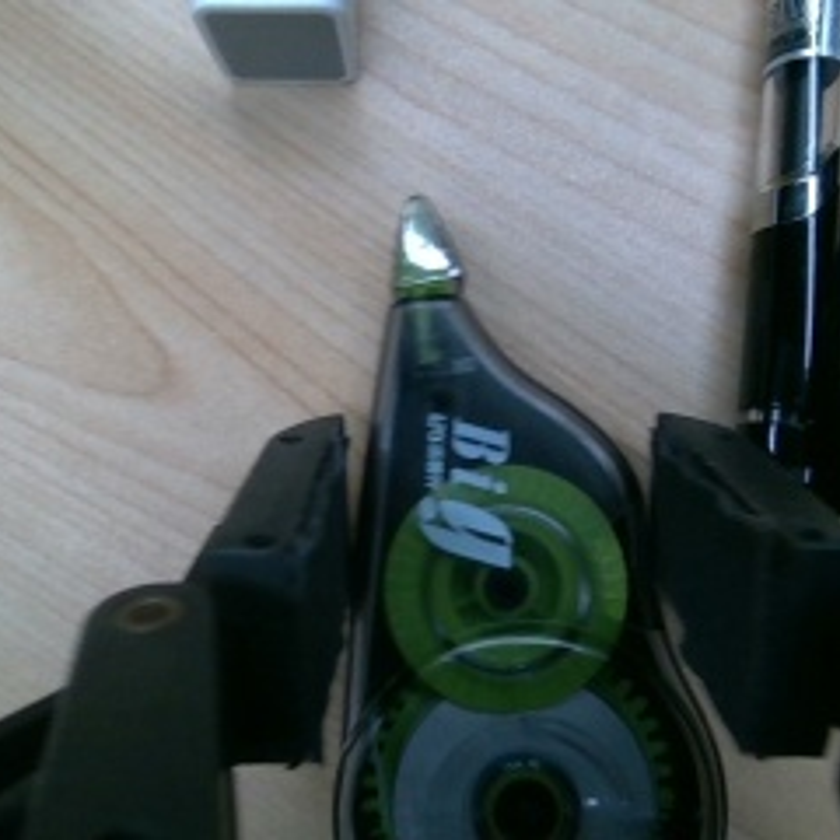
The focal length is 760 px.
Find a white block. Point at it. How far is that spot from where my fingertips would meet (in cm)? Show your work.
Where the fingertips would meet: pixel (496, 464), depth ~ 11.2 cm
White block: pixel (278, 40), depth ~ 10.2 cm
Forward = object depth - fingertip depth = 10.2 - 11.2 = -1.0 cm
Right of the fingertips ~ -3.0 cm
Down from the fingertips ~ -5.8 cm
Distance = sqrt(forward**2 + right**2 + down**2) = sqrt((-1.0)**2 + (-3.0)**2 + (-5.8)**2) = 6.6 cm
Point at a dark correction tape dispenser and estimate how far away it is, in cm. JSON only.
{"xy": [491, 579], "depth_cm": 8.2}
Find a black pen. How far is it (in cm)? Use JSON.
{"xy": [796, 229], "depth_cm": 10.7}
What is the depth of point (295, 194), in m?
0.114
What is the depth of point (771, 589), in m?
0.067
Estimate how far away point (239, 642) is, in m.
0.068
